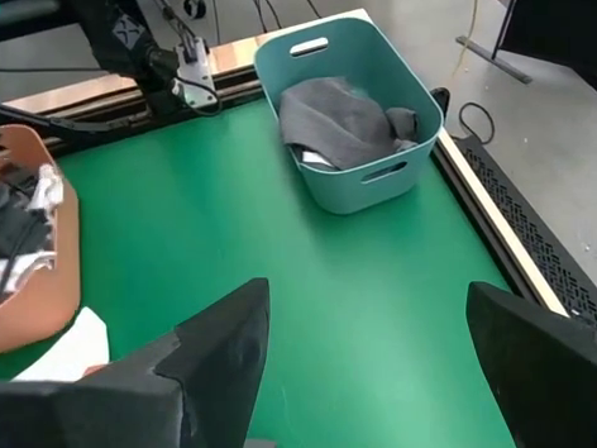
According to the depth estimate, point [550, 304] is 0.45 meters from the camera.
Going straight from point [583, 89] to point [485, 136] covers 0.59 meters.
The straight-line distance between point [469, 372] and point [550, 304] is 0.13 meters.
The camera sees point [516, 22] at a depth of 1.82 meters.
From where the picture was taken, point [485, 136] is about 1.73 meters away.
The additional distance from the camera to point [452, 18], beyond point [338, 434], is 1.79 meters.
